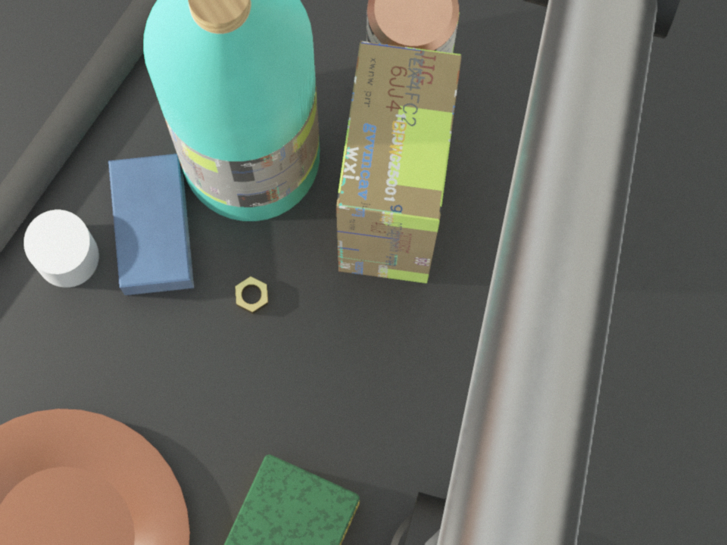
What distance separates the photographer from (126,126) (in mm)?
1257

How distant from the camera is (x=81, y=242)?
119.7 cm

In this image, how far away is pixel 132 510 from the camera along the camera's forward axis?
120.7cm

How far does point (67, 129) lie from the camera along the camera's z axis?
1.23 metres

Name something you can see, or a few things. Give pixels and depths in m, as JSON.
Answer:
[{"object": "block", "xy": [151, 224], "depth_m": 1.216}, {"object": "cylinder", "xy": [61, 248], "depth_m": 1.196}]

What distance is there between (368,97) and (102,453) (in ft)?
0.97

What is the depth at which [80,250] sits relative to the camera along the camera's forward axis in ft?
3.92

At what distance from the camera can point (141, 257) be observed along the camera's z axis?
1.21 metres

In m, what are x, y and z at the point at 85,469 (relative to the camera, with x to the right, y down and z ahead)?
(-0.171, 0.121, 1.212)

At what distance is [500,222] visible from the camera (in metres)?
1.25

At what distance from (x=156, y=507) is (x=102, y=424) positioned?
6.1cm

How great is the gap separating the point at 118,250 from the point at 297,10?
0.839 feet

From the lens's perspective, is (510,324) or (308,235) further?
(308,235)

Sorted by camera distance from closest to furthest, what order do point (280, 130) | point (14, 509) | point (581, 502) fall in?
point (581, 502), point (280, 130), point (14, 509)

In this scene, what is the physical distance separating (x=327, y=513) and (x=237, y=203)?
195 mm

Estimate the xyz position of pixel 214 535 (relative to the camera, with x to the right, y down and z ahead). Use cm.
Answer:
(-9.1, 16.1, 120.9)

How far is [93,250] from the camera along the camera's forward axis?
3.991 ft

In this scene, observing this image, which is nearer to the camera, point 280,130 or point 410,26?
point 280,130
